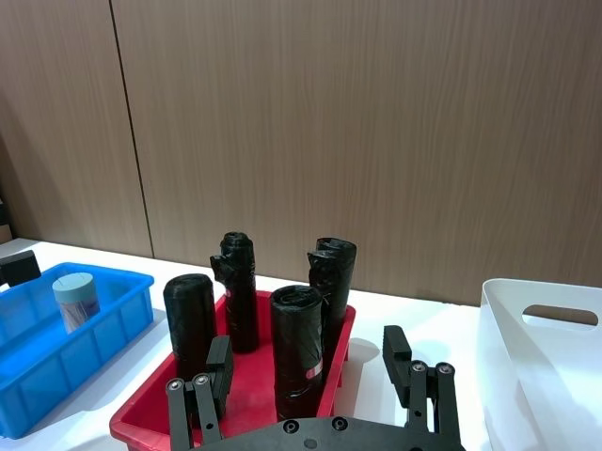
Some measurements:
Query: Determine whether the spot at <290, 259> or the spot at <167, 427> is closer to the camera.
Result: The spot at <167, 427>
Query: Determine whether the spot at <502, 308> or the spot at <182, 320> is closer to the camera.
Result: The spot at <182, 320>
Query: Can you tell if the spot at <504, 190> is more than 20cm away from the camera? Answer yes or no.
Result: Yes
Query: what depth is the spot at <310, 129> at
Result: About 56cm
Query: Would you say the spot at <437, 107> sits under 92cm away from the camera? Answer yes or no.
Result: Yes
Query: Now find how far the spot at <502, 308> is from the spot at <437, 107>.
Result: About 27cm
